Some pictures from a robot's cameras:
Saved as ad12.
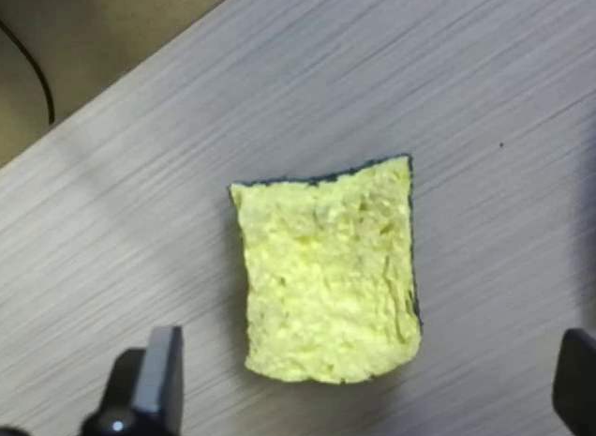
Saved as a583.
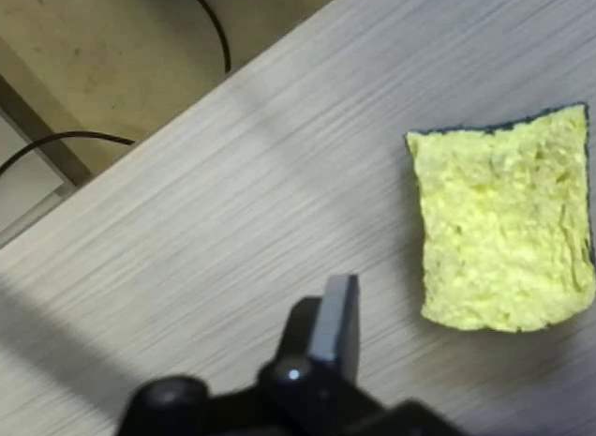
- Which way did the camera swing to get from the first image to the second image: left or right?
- Left.
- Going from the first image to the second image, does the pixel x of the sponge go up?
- Yes.
